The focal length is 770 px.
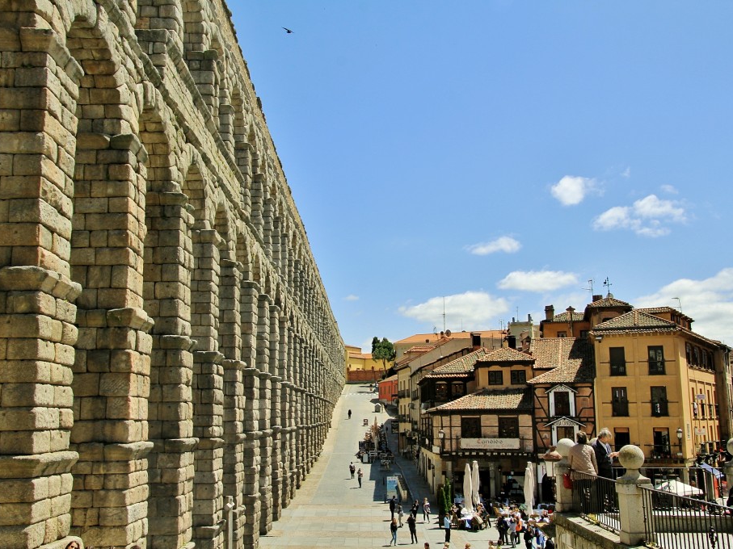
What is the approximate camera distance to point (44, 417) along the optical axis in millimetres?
9219

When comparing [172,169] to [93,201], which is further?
[172,169]

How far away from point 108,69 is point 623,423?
35275 millimetres

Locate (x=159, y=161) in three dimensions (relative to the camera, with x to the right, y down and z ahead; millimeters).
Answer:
(-4147, -2259, 15318)

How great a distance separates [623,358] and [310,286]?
21.7 m

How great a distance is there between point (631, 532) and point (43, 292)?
30.6 feet

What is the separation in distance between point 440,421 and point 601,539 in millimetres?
30105

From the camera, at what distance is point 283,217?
37.7 m

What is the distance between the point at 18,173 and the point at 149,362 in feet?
16.9

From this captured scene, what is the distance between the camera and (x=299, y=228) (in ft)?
153

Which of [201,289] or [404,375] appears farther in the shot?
[404,375]

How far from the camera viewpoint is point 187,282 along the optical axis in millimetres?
15690

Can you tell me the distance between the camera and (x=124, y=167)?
490 inches

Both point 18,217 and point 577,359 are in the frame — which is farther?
point 577,359

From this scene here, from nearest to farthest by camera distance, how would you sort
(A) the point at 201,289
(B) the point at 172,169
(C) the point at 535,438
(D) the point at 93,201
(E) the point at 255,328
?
1. (D) the point at 93,201
2. (B) the point at 172,169
3. (A) the point at 201,289
4. (E) the point at 255,328
5. (C) the point at 535,438

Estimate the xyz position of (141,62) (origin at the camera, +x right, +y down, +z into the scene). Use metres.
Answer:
(-3.98, -3.75, 13.49)

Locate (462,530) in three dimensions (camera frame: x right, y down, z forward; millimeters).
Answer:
(4414, 11745, 35234)

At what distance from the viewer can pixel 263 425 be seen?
95.3 ft

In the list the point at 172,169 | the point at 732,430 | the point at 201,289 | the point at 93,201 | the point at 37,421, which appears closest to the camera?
the point at 37,421

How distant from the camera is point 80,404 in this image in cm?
1210

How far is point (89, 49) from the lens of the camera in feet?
38.9

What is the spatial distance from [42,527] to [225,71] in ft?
53.7

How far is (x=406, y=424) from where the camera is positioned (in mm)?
70227
